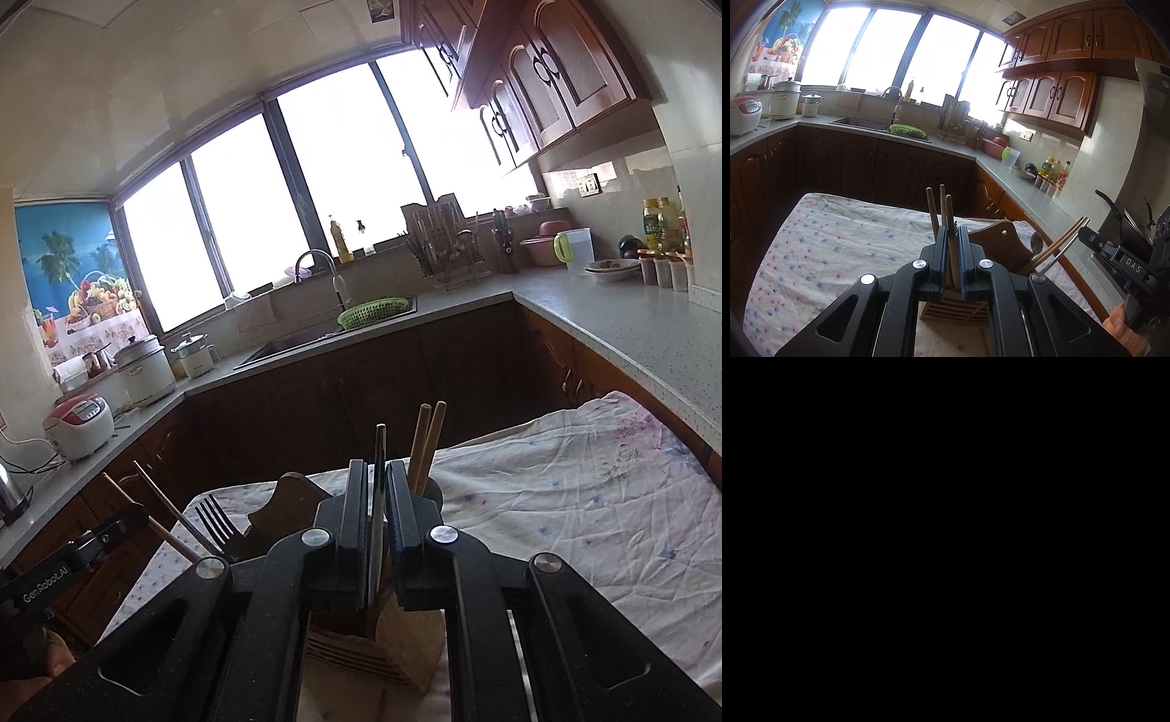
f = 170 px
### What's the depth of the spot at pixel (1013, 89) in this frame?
60.5 inches.

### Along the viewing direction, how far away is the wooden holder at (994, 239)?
8.6 inches.

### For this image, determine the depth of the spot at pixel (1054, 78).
38.4 inches.

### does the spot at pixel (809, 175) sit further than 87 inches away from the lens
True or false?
False.

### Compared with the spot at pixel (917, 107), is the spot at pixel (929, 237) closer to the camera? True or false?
True.

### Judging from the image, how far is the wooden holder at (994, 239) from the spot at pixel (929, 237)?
9.3 inches.

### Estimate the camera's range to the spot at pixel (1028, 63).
44.9 inches.

